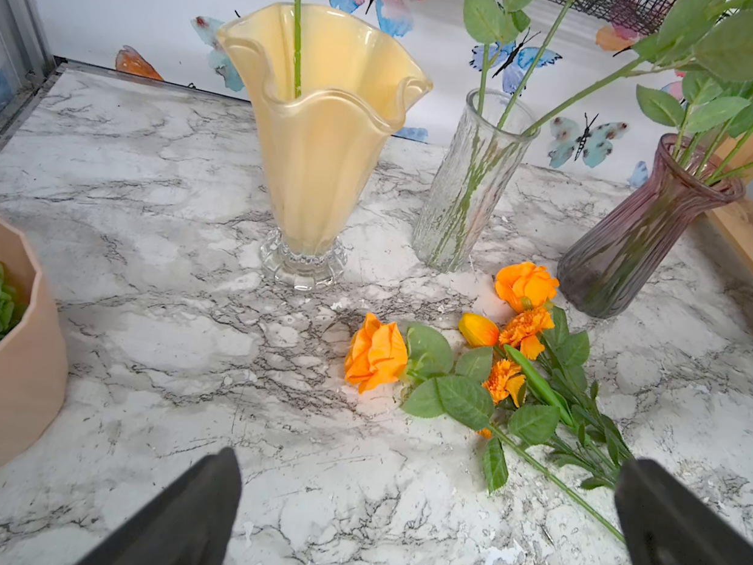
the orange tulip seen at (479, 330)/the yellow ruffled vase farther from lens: the orange tulip
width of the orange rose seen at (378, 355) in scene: 53 mm
